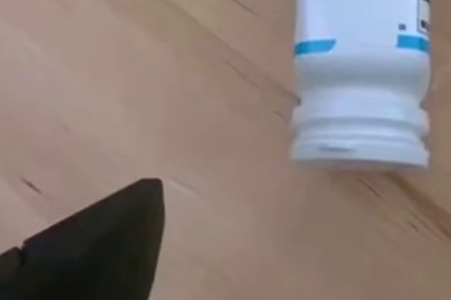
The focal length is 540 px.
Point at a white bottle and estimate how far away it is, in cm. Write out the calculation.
Location: (361, 40)
Opposite edges: (298, 14), (428, 16)
Span in the image = sqrt((428 - 298)**2 + (16 - 14)**2) = 130 px
True span ~ 3.4 cm
Distance from the camera = focal length * true span / span in the image = 540 * 3.4 / 130 = 14.1 cm
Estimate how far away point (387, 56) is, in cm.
13.7
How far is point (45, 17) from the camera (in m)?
0.21
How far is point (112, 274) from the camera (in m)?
0.08
